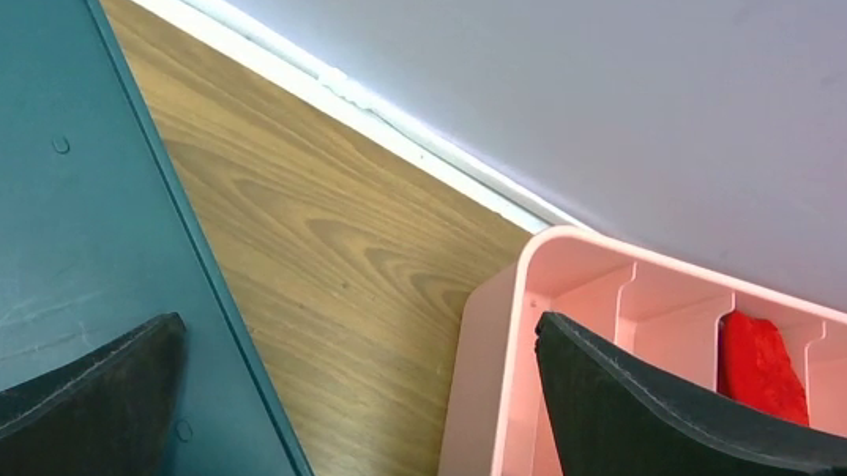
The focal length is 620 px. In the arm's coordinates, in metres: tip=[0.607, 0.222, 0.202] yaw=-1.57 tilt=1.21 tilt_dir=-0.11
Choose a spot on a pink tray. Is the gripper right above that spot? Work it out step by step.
Pink tray: pixel (481, 386)
Going straight down, the gripper lands at: (340, 341)
Offset right in the picture ≈ 0.091 m
Offset up in the picture ≈ 0.000 m
Picture right, in the arm's axes = (cos(yaw), sin(yaw)) = (cos(-1.57), sin(-1.57)) = (0.001, -1.000)
Picture up, in the arm's axes = (-sin(yaw), cos(yaw)) = (1.000, 0.001)
Move = offset right × picture right + offset up × picture up = 0.091 × (0.001, -1.000) + 0.000 × (1.000, 0.001) = (0.000, -0.091) m
Goal = tip + move = (0.607, 0.222) + (0.000, -0.091) = (0.607, 0.131) m
Length of the move = √(0.000² + (-0.091)²) = 0.091 m
Lined up (within 0.02 m)? 0.091 ≥ 0.02, so no
